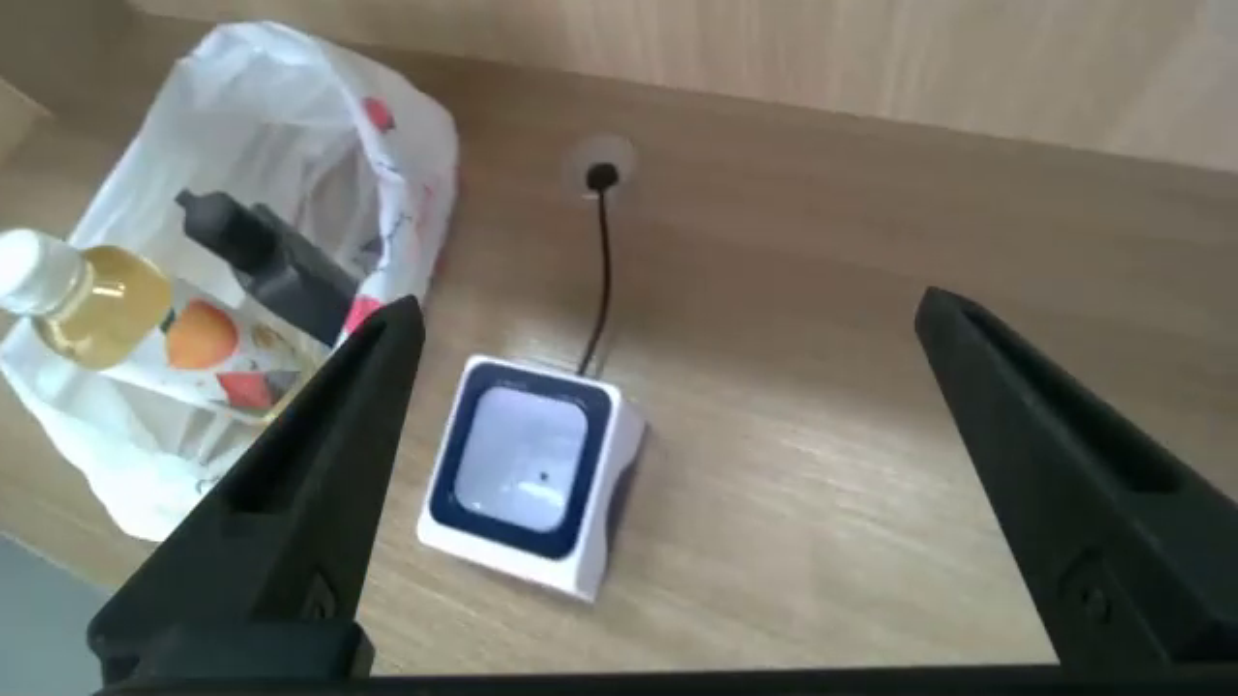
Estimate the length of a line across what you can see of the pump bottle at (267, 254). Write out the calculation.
True span: about 4.6 cm
Endpoints: (242, 286), (289, 227)
Apparent span = sqrt((289 - 242)^2 + (286 - 227)^2) = 75 px
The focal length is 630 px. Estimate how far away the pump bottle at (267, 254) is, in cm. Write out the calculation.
Distance = focal length * true span / apparent span = 630 * 4.6 / 75 = 38.6 cm
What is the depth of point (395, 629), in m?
0.36
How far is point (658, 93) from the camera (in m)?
0.50
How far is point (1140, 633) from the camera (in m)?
0.07
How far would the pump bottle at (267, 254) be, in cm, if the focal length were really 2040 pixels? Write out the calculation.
Distance = focal length * true span / apparent span = 2040 * 4.6 / 75 = 125.1 cm
